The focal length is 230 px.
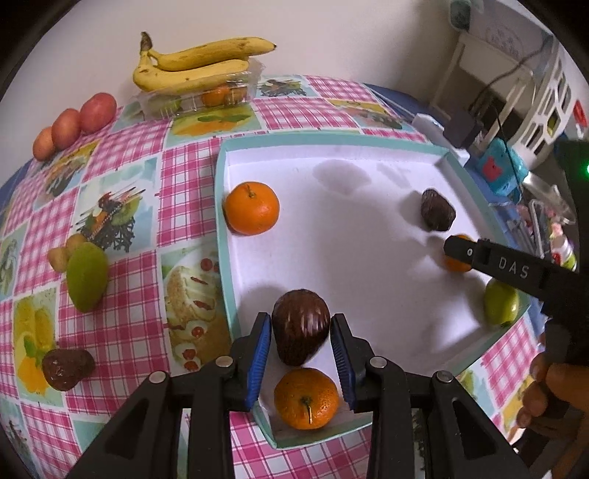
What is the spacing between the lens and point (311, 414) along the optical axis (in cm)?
9.5

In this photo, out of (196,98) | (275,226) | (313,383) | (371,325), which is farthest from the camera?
(196,98)

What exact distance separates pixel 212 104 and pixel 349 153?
209 mm

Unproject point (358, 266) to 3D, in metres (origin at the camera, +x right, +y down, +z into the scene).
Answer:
(0.045, 0.005, 0.169)

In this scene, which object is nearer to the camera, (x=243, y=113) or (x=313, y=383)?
(x=313, y=383)

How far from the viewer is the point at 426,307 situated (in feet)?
0.530

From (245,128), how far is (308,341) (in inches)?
9.28

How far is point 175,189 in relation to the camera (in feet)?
0.602

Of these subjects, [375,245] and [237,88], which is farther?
[237,88]

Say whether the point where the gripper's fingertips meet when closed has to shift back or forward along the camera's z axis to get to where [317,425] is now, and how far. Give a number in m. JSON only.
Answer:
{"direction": "back", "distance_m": 0.035}

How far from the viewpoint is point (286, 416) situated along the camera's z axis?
0.097m

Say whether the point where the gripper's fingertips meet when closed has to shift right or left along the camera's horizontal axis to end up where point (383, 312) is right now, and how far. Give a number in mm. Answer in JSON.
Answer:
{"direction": "right", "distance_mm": 62}

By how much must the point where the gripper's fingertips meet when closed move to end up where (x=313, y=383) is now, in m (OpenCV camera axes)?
(0.008, 0.030, -0.025)

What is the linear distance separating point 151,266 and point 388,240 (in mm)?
196

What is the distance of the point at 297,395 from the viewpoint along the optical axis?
0.330 feet

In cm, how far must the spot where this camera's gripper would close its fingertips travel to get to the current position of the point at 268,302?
2.6

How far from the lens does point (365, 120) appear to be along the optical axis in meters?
0.272

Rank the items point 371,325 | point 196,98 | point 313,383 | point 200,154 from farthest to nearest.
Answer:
point 196,98, point 200,154, point 371,325, point 313,383

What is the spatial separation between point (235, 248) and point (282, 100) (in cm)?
27.3

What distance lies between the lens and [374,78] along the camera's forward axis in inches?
15.45

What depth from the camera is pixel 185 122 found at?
23.0 cm

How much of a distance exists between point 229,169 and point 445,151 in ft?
0.914

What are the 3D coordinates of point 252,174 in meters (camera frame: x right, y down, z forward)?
(-0.042, -0.078, 0.195)

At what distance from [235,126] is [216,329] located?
224 mm

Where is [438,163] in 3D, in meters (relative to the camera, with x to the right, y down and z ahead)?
(0.199, -0.135, 0.254)

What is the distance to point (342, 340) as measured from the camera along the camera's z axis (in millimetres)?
91

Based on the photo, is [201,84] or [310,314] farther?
[201,84]
